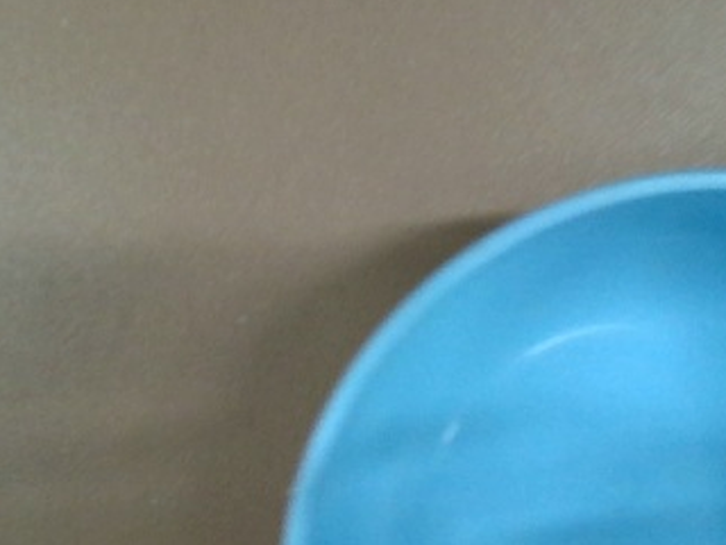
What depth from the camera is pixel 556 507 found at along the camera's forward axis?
0.584 ft

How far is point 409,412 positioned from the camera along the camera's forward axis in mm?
168

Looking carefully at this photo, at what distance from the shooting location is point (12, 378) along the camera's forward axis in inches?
7.35

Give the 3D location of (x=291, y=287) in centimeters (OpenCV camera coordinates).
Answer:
(-1.5, 0.3, 18.4)

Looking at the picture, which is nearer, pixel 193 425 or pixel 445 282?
pixel 445 282

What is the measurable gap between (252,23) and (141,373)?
75 mm

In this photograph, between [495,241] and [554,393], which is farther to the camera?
[554,393]

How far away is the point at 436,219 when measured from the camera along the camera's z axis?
18.4 cm

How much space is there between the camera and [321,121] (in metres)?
0.183

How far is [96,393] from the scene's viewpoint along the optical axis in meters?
0.186

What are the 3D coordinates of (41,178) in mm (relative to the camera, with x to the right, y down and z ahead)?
(-65, -19, 185)

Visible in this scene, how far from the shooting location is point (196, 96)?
0.183 metres

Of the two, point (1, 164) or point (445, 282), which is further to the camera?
point (1, 164)

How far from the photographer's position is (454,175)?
18.3 centimetres

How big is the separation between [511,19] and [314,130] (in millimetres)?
46

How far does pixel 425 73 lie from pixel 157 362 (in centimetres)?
8.1

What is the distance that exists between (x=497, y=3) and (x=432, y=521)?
0.347ft

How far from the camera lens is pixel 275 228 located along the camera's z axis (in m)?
0.184

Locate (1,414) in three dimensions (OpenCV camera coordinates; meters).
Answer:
(-0.077, 0.030, 0.187)

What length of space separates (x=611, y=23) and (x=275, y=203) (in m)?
0.078

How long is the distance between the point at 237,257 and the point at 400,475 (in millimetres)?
56
